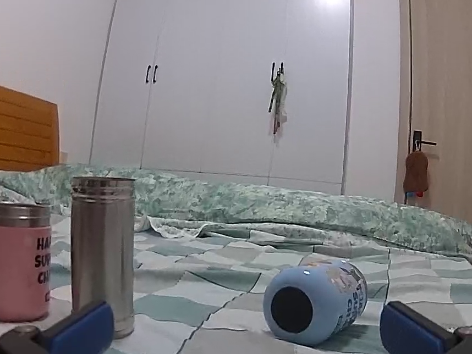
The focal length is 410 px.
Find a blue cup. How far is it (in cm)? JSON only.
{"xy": [314, 300], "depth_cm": 36.8}
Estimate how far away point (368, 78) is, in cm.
226.6
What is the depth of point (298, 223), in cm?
113.2
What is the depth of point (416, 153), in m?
2.149
